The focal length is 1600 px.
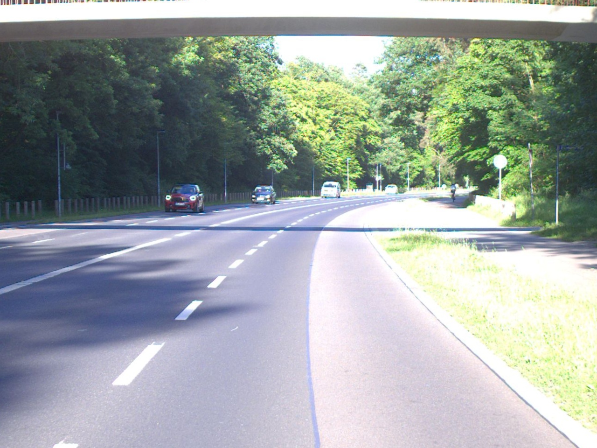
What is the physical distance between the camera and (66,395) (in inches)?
458

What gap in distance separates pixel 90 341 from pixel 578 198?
54.4 meters

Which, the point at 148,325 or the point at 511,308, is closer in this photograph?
the point at 148,325

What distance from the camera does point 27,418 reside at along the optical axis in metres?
10.6

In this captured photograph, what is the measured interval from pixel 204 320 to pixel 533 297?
4.80 m

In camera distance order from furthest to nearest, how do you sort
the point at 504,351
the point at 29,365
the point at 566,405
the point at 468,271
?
the point at 468,271, the point at 504,351, the point at 29,365, the point at 566,405

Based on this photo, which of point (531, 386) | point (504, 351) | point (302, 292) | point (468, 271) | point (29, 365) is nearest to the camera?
point (531, 386)

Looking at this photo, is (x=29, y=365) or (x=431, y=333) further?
(x=431, y=333)

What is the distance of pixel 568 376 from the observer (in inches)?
513

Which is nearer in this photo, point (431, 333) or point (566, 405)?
point (566, 405)

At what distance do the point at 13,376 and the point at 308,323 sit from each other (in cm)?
563

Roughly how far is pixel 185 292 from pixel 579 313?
6763 mm

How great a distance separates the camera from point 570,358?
1398 cm

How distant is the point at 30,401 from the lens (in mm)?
11347

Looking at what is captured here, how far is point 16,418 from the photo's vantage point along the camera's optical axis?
10641 mm

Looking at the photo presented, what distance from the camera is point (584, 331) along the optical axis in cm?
1583

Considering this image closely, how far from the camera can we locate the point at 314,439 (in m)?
9.75

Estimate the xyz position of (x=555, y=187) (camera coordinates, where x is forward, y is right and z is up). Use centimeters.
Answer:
(7092, 1138, 159)

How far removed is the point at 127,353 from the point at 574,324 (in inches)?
180

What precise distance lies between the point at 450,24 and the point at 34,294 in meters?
20.0

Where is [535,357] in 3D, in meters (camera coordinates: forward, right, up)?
(14.43, 2.13, -1.20)

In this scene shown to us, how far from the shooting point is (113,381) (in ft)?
41.0

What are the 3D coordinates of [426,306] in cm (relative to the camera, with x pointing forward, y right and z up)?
(2089, 167, -108)
